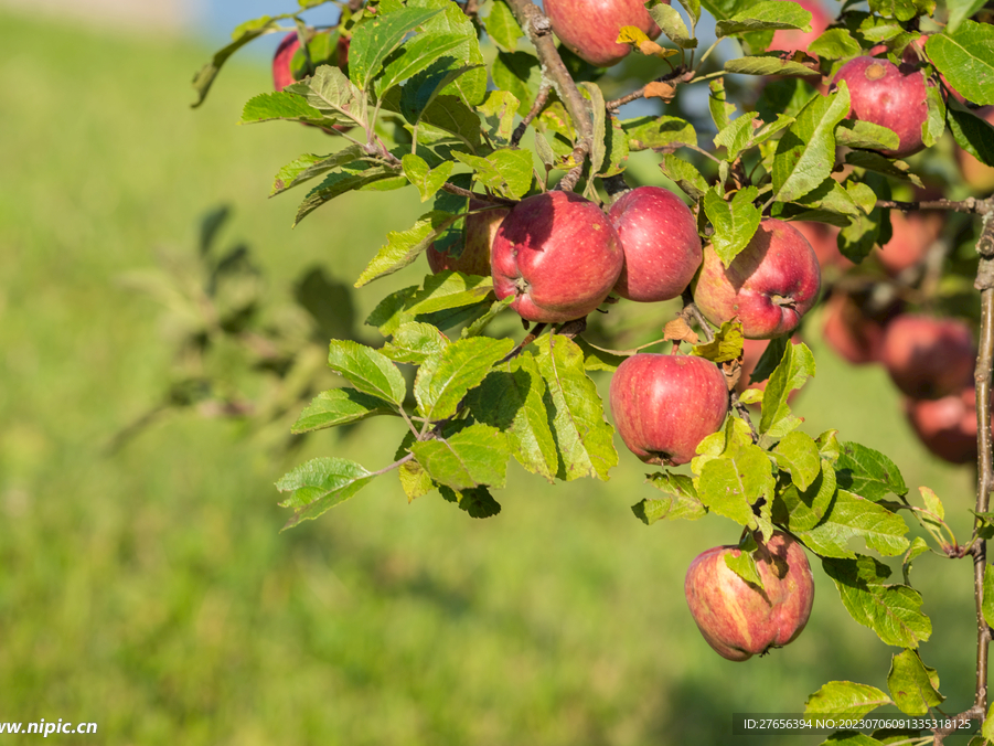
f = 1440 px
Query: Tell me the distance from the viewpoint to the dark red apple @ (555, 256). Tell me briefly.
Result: About 70.9 centimetres.
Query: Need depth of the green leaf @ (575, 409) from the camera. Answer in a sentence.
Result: Its depth is about 74.0 centimetres.
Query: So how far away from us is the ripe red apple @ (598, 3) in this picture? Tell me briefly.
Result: Close to 80.9 centimetres.
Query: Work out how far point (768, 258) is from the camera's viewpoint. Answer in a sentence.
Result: The depth is 75.6 centimetres.
